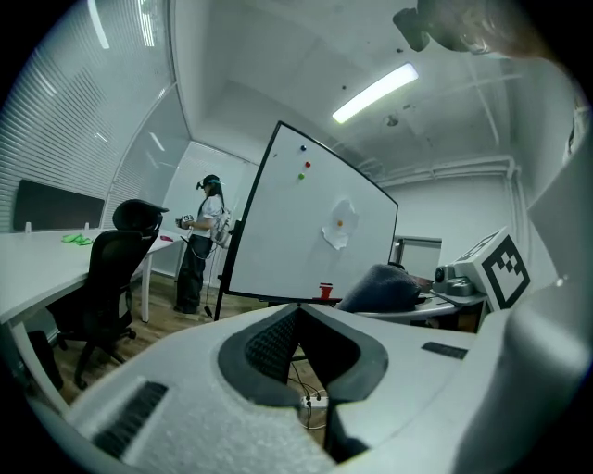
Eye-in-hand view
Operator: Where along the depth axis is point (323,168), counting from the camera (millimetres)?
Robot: 763
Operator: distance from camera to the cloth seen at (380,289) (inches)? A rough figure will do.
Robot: 5
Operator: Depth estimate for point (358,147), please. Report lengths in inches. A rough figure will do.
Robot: 112
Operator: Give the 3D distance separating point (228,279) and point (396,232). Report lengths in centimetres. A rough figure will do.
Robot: 284
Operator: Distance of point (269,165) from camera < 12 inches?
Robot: Nope
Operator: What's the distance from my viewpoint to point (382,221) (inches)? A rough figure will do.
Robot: 41
